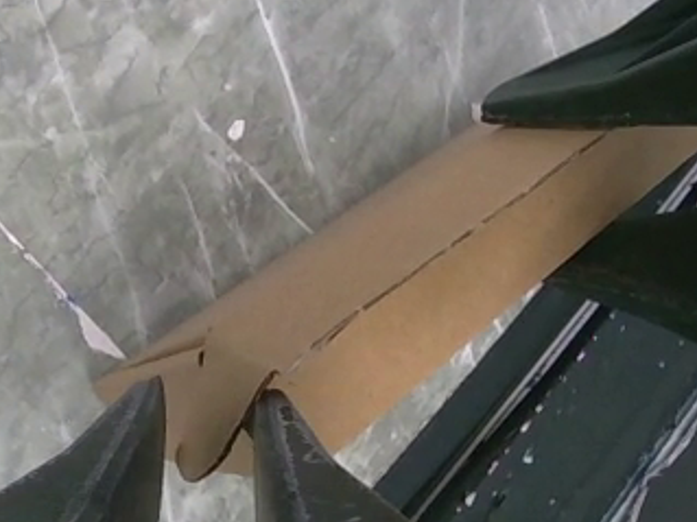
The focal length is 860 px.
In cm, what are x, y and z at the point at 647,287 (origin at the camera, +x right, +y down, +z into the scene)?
(6.0, 0.6, 18.1)

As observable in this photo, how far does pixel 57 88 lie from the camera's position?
273 millimetres

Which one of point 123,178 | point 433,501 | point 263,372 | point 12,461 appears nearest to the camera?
point 263,372

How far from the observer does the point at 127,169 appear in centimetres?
28.3

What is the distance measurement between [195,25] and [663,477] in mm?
277

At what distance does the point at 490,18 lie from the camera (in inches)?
14.26

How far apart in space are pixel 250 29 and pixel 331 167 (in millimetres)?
58

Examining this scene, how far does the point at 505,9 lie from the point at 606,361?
0.155 metres

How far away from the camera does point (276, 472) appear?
11.5 centimetres

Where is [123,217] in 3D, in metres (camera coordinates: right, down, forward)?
(-0.076, -0.015, 0.281)

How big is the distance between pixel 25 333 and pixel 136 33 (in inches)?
4.23

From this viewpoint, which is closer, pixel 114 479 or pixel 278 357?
pixel 114 479

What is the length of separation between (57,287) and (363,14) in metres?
0.156

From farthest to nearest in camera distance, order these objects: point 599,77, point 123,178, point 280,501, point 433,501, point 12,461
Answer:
point 433,501 > point 123,178 > point 12,461 > point 599,77 > point 280,501

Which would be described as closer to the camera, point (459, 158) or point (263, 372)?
point (263, 372)

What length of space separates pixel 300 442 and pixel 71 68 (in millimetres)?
193

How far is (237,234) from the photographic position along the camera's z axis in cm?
30.2

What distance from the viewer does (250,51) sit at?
0.308m

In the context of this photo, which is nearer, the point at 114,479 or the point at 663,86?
the point at 114,479

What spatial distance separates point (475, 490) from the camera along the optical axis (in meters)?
0.346

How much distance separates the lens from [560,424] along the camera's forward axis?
14.49 inches

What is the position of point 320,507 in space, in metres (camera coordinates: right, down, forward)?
(-0.003, 0.028, 0.096)

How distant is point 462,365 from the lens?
34.7 centimetres
